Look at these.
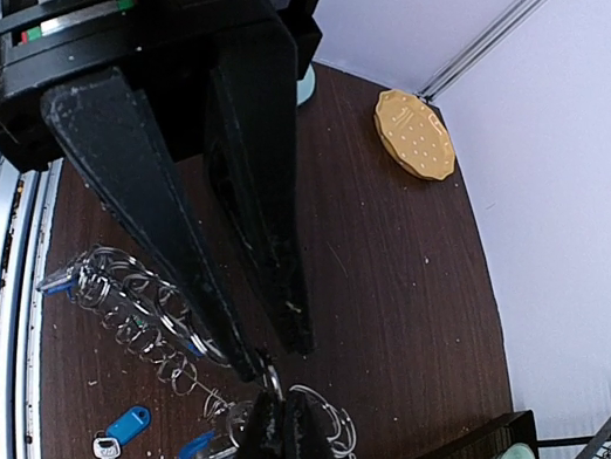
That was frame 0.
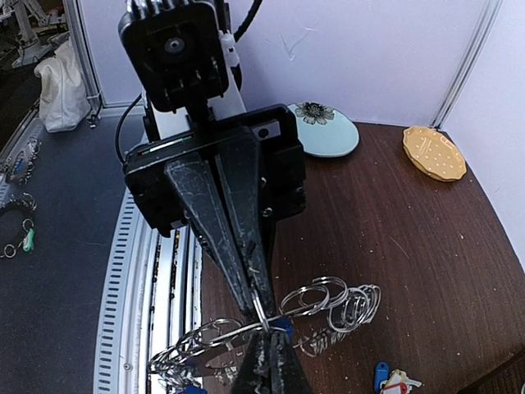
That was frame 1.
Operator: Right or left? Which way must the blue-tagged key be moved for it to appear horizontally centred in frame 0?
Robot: right
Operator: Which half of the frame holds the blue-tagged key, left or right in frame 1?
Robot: right
